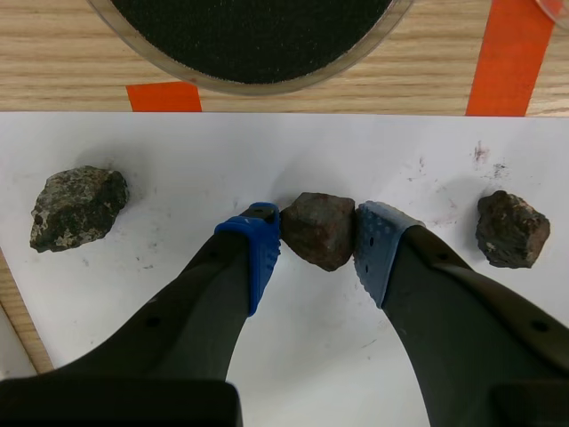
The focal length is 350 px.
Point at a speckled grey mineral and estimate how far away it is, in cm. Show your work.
Pixel: (76, 207)
Edge pixels: (33, 218), (128, 194)
Span in the image = √((128 − 33)² + (218 − 194)²) = 98 px
Physical span ≈ 2.6 cm
Distance from the camera = focal length × physical span / span in the image = 350 × 2.6 / 98 = 9.3 cm
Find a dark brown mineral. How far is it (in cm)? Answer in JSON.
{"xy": [510, 229], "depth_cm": 10.9}
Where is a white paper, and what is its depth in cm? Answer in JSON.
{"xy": [294, 355], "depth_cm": 15.4}
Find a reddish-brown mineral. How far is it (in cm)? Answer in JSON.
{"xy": [321, 233], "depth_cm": 12.2}
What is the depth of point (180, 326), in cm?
7.6
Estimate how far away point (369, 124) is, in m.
0.108
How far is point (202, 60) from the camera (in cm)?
9.5
